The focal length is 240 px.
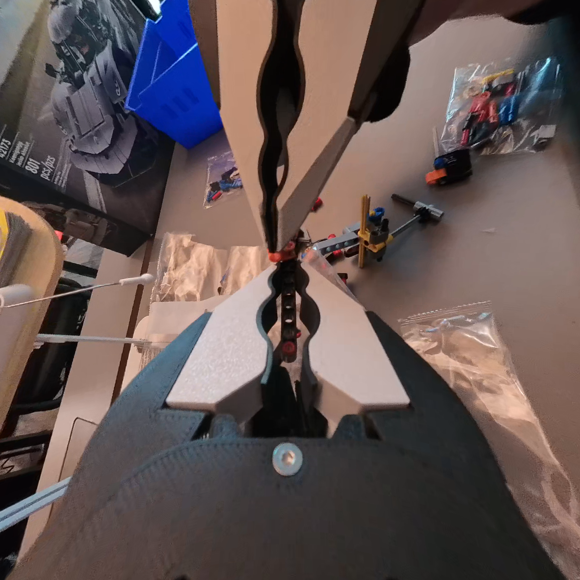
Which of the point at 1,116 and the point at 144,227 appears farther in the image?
the point at 144,227

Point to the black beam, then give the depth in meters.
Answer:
(288,309), 0.119 meters

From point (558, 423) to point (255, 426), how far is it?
0.197 meters

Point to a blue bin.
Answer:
(169, 85)

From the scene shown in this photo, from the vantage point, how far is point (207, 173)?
15.29 inches

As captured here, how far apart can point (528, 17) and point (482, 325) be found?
0.199m

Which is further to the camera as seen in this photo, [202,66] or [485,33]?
[202,66]

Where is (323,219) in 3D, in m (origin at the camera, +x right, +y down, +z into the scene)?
(0.036, -0.075, 0.261)

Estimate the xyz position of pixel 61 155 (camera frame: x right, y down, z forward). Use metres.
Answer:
(-0.302, -0.178, 0.322)

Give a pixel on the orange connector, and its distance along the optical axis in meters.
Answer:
[280, 255], 0.131 meters

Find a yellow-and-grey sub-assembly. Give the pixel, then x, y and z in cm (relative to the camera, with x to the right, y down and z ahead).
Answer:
(372, 233), at (6.2, -4.3, 18.5)

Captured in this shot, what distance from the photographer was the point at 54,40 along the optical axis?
0.321 m

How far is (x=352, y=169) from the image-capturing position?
0.260 metres

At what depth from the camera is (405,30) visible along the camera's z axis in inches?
3.06

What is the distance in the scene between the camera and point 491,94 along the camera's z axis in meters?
0.206

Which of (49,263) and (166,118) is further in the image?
(166,118)

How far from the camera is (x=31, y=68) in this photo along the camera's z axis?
0.986 feet

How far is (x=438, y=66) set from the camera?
24.1 centimetres

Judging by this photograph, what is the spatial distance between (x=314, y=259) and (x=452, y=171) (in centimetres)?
13.8

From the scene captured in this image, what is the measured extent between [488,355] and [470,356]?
0.033 feet

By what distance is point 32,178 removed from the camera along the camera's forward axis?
0.972ft
